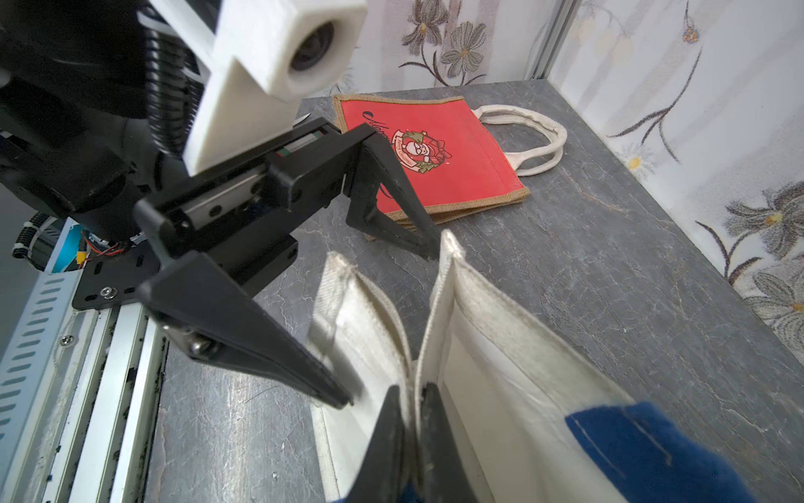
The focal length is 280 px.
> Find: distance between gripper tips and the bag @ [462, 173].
38.6 centimeters
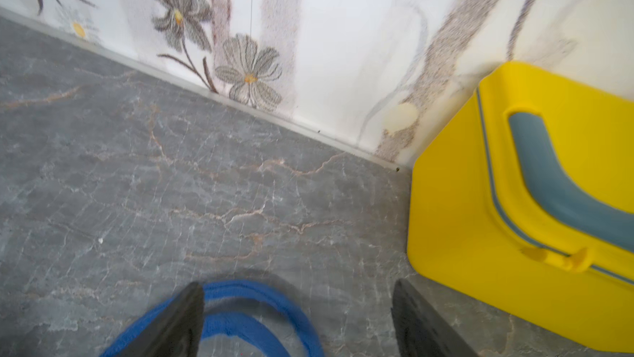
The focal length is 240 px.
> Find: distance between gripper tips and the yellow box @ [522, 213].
14.6 centimeters
